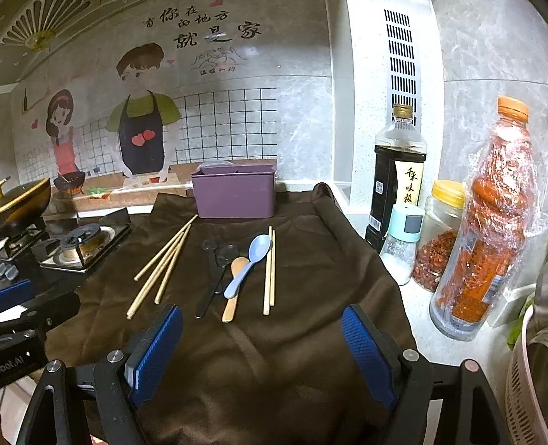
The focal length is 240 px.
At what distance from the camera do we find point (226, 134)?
0.596m

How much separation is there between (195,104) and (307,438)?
694 millimetres

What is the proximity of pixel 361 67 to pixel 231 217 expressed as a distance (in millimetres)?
419

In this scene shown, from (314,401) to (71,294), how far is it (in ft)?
0.716

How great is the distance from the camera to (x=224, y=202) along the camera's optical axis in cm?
52.3

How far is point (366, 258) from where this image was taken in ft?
1.070

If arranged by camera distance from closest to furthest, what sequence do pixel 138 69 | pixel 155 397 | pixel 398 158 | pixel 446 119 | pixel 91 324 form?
pixel 155 397
pixel 91 324
pixel 398 158
pixel 446 119
pixel 138 69

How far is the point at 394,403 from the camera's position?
0.051 meters

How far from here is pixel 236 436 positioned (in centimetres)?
13.4

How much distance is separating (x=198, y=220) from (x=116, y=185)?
388 mm

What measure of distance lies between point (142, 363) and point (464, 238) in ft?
0.982

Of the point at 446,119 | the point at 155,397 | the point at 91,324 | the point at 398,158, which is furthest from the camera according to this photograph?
the point at 446,119

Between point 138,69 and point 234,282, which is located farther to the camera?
point 138,69

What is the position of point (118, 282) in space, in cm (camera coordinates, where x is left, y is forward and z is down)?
(25.6, 32.3, 9.5)

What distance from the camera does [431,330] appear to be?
238mm

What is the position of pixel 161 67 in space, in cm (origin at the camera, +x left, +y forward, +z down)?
(30.3, 50.9, -44.2)

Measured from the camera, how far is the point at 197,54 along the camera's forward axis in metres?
0.497

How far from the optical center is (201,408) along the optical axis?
0.159 meters

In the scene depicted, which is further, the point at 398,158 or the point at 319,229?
the point at 319,229

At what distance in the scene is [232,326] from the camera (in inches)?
10.18

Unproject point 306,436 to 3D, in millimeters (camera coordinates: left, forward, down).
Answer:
(-29, 133, 171)

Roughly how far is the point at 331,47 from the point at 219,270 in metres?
0.590

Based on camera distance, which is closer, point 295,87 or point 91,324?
point 91,324
